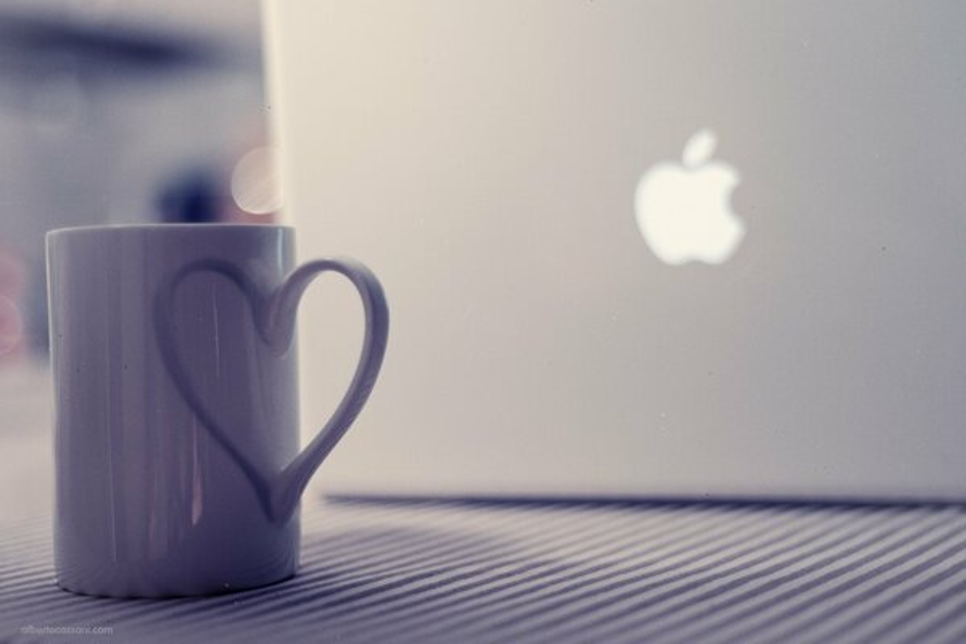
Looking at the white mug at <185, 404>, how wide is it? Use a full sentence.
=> The width across the white mug at <185, 404> works out to 4.4 inches.
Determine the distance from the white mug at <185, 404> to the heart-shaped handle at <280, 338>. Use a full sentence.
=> Measured in 3D, the distance from the white mug at <185, 404> to the heart-shaped handle at <280, 338> is 1.5 inches.
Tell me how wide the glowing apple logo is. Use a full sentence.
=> The span of the glowing apple logo from edge to edge is 1.8 inches.
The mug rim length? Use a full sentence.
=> In the real world, the longest dimension of the mug rim is about 2.9 inches.
